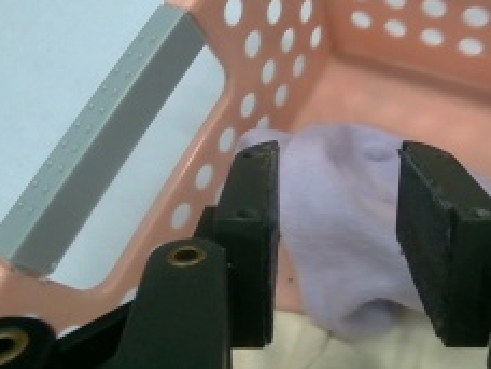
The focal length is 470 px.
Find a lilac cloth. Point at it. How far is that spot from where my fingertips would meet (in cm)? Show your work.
Where the fingertips would meet: pixel (339, 184), depth ≈ 11.2 cm
Lilac cloth: pixel (371, 283), depth ≈ 13.1 cm
Forward = object depth - fingertip depth = 13.1 - 11.2 = 1.9 cm
Right of the fingertips ≈ 1.0 cm
Down from the fingertips ≈ 2.9 cm
Total distance = √(forward² + right² + down²) = √(1.9² + 1.0² + 2.9²) = 3.6 cm
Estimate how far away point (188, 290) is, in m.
0.062
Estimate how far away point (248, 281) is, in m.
0.074
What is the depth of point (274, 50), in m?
0.168
